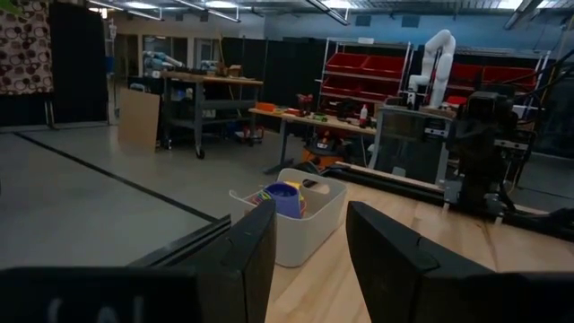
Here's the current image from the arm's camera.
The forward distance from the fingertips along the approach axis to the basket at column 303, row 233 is 23.9 cm.
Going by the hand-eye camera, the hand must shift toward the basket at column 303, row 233 down.
